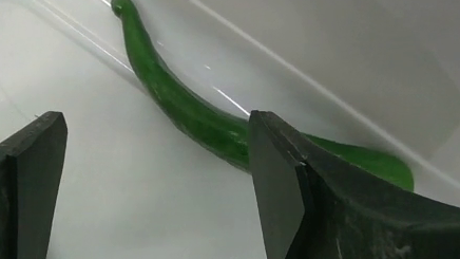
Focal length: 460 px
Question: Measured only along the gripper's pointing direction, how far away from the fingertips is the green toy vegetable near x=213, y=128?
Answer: approx. 2.5 centimeters

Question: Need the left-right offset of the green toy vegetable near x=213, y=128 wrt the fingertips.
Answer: 2.2 centimeters right

